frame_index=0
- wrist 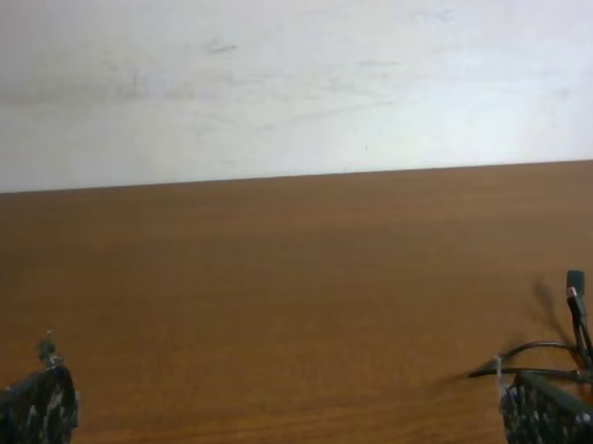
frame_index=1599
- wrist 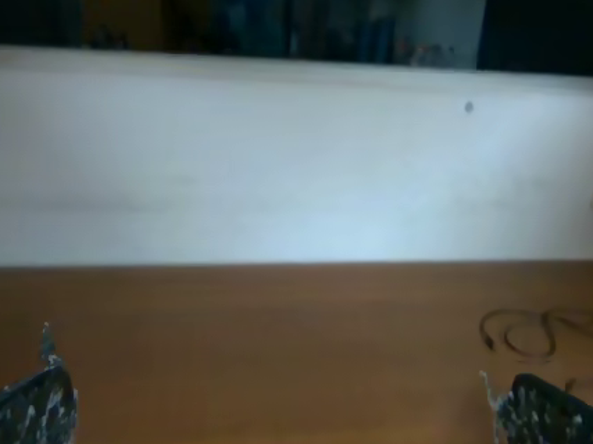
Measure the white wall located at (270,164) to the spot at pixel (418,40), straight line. Roughly 35.1 cm.
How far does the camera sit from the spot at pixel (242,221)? I'd estimate 88.3 cm.
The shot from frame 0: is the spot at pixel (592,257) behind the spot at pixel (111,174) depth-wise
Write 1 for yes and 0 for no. 0
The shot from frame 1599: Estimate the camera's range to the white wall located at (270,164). 84.4 cm from the camera.
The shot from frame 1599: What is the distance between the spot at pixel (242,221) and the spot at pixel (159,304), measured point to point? Around 22.4 cm, point to point.
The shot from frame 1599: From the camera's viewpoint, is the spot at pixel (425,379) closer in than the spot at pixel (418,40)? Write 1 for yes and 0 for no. 1
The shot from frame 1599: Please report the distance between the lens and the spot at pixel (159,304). Its depth is about 76.9 cm.
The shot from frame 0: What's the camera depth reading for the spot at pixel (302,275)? It's roughly 42.5 cm from the lens.
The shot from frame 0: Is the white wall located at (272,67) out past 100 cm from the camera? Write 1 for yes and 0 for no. 0
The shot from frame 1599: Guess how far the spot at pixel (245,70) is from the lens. Its depth is about 77.2 cm.
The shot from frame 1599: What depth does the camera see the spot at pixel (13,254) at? I'd estimate 83.7 cm.
